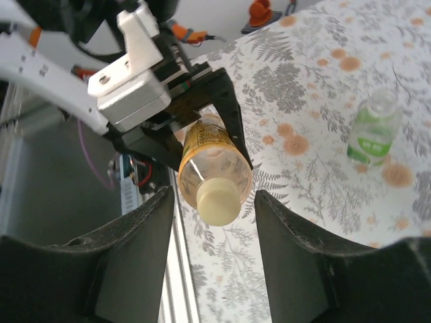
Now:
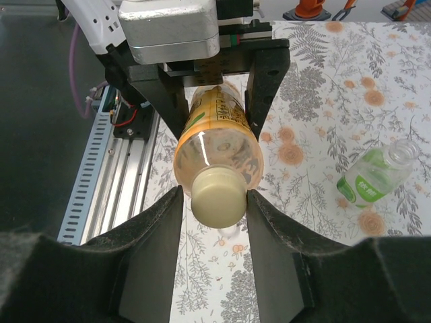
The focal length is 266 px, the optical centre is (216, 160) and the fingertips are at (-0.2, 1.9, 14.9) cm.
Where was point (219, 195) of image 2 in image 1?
[214, 199]
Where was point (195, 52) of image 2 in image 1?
[155, 108]
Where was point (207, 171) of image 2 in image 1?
[202, 185]
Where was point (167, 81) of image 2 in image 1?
[153, 134]
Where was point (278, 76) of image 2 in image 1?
[229, 95]
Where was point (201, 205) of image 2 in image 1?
[205, 211]
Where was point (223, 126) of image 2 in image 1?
[203, 149]
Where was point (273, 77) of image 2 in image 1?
[226, 98]
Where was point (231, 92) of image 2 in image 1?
[211, 120]
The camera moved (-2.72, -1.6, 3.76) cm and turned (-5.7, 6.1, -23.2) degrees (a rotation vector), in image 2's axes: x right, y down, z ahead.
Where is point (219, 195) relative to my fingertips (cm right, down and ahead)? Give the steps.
In image 1: (214, 199)
Lens distortion: small
Corrected for the turn = (214, 199) rotated by (5.7, -6.1, 23.2) degrees = (176, 164)
Disparity in x = 176 - 219 = -43 px
Pixels from centre = 176 - 216 = -40 px
Depth = (focal length * move right - pixels from centre * move ahead) / disparity = (266 * (-2.72) - (-40) * 3.76) / (-43) = (-723.52 - (-150.4)) / (-43) = -573.12 / (-43) = 13.3 cm
Right of the camera = (x - centre x) * depth / focal length = (219 - 216) * 13.3 / 266 = 0.2 cm
Down from the camera = (y - centre y) * depth / focal length = (195 - 160) * 13.3 / 266 = 1.8 cm
Offset = (right, down, depth) - fingertips = (0.2, 1.8, 13.3) - (-0.2, 1.9, 14.9) = (0.4, -0.1, -1.6) cm
Would closing now pinch that exact spot? maybe
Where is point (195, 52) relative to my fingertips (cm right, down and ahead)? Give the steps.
In image 1: (155, 108)
Lens distortion: small
Corrected for the turn = (155, 108) rotated by (5.7, -6.1, 23.2) degrees = (156, 52)
Disparity in x = 156 - 195 = -39 px
Pixels from centre = 156 - 216 = -60 px
Depth = (focal length * move right - pixels from centre * move ahead) / disparity = (266 * (-2.72) - (-60) * 3.76) / (-39) = (-723.52 - (-225.6)) / (-39) = -497.92 / (-39) = 12.8 cm
Right of the camera = (x - centre x) * depth / focal length = (195 - 216) * 12.8 / 266 = -1.0 cm
Down from the camera = (y - centre y) * depth / focal length = (52 - 160) * 12.8 / 266 = -5.2 cm
Offset = (right, down, depth) - fingertips = (-1.0, -5.2, 12.8) - (-0.2, 1.9, 14.9) = (-0.8, -7.1, -2.1) cm
Would closing now pinch that exact spot? no
